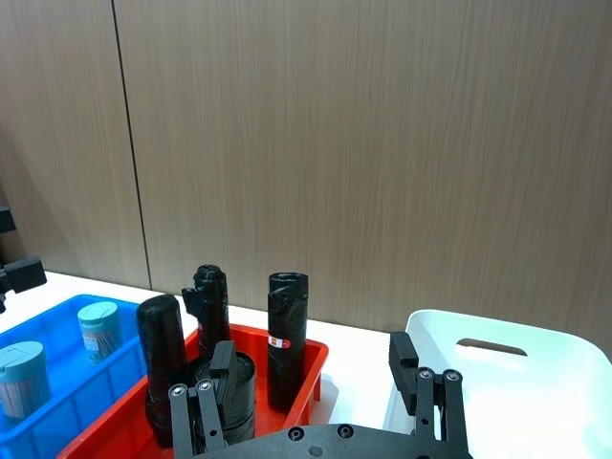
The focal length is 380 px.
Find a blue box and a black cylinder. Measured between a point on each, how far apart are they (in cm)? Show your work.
Blue box: pixel (86, 389), depth ≈ 39.8 cm
Black cylinder: pixel (288, 295), depth ≈ 41.4 cm
Offset across the image ≈ 23.6 cm
Depth offset = 41.4 − 39.8 = 1.6 cm
Total distance = √(offset across the image² + depth offset²) = √(23.6² + 1.6²) = 23.7 cm
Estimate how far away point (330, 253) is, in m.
0.608
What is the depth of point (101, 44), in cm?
61.7
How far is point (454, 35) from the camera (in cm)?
46.5
